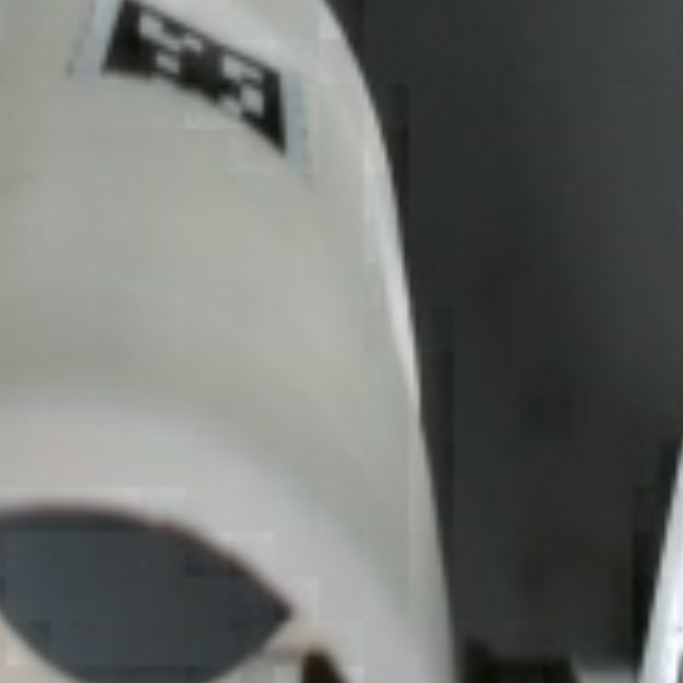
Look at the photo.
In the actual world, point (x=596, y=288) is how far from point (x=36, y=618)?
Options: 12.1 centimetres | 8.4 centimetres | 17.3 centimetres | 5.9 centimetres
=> 17.3 centimetres
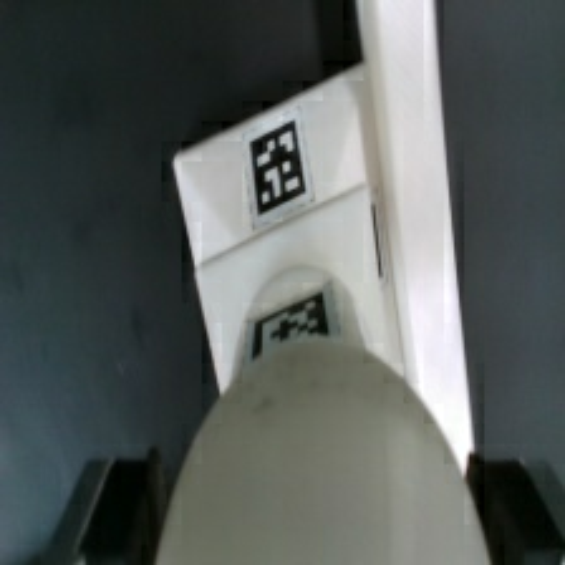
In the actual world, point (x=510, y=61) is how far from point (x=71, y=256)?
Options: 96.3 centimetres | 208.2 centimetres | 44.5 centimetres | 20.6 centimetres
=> 20.6 centimetres
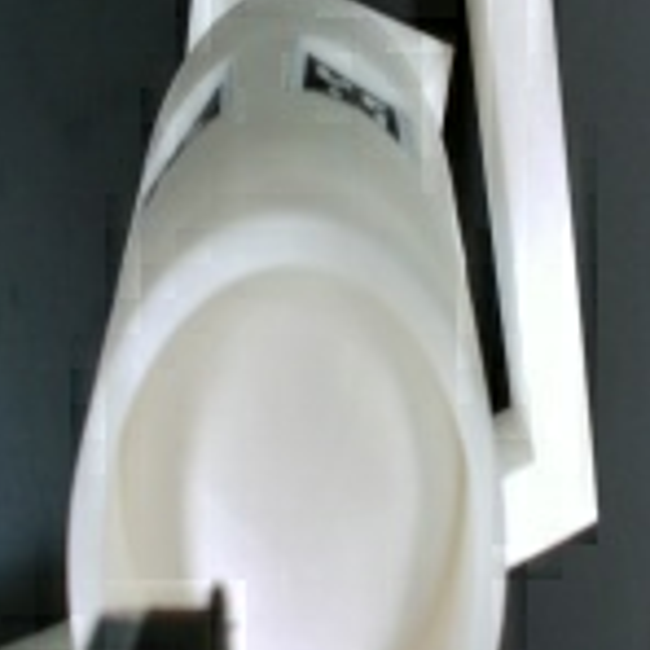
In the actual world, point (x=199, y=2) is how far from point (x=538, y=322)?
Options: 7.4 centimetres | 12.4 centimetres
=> 12.4 centimetres
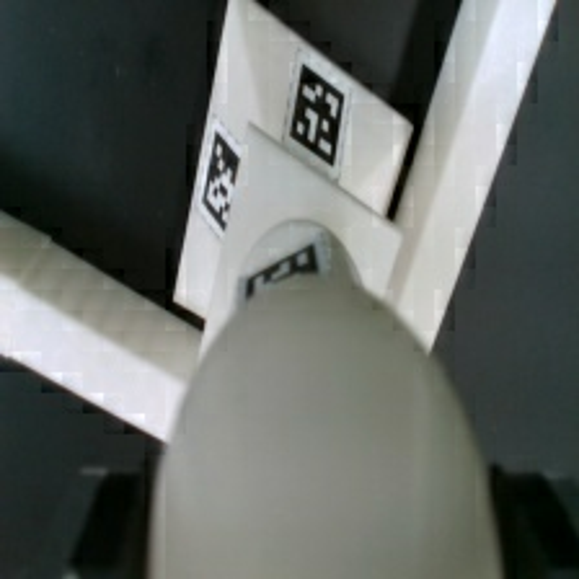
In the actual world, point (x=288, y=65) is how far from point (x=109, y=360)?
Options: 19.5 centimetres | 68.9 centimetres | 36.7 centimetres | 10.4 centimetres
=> 10.4 centimetres
